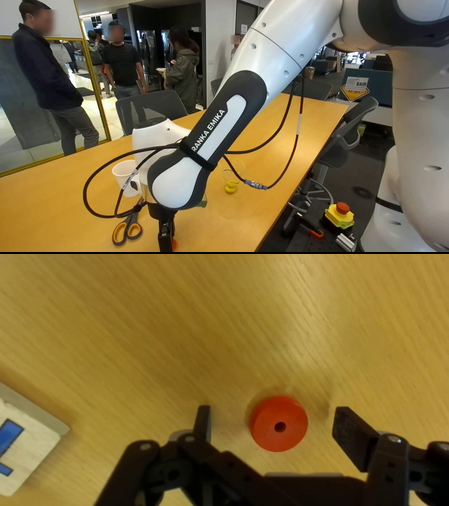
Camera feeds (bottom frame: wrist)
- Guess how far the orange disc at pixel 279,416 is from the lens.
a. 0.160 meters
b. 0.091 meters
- a.
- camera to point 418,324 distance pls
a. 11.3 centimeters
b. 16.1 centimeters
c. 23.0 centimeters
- b.
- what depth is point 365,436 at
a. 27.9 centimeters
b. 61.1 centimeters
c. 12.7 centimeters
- c.
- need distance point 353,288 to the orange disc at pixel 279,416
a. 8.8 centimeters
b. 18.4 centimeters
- a.
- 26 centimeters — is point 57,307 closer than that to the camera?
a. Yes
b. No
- a.
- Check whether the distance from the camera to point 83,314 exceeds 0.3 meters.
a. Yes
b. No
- b.
